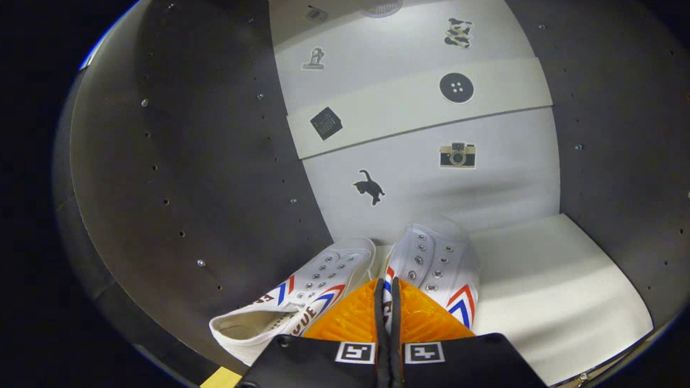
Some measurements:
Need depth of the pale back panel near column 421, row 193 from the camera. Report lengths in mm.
Its depth is about 254 millimetres.
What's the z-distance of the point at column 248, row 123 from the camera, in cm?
I'd say 22.9 centimetres.
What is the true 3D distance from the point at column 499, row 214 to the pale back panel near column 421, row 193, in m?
It's about 0.099 metres.
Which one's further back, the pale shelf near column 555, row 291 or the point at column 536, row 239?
The point at column 536, row 239, I'd say.
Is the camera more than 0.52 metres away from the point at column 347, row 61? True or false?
False
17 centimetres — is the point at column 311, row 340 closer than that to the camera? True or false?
True
